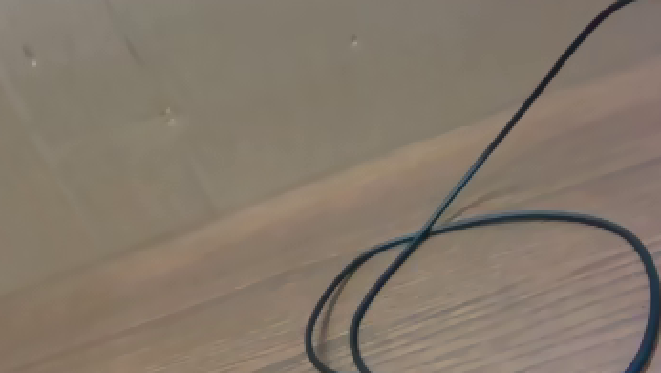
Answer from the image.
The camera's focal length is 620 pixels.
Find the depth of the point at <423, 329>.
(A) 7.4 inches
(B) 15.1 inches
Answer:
B
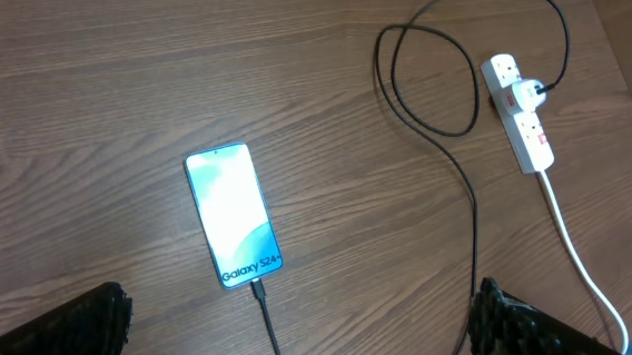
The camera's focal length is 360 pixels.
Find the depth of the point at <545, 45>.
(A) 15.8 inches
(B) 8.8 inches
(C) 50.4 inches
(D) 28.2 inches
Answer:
D
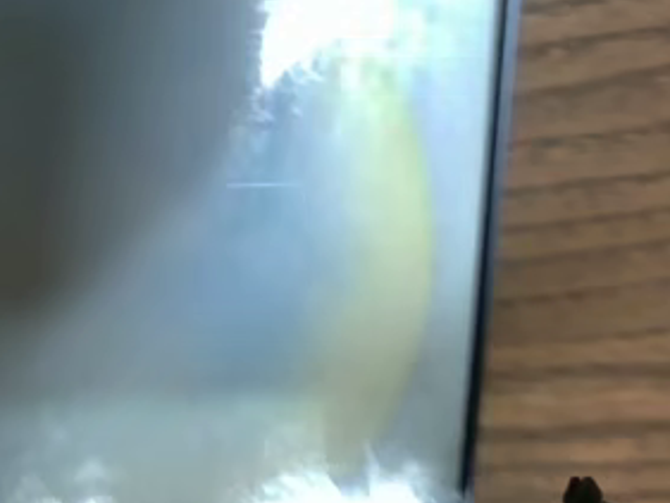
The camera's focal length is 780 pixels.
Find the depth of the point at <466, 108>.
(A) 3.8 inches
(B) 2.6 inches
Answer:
A
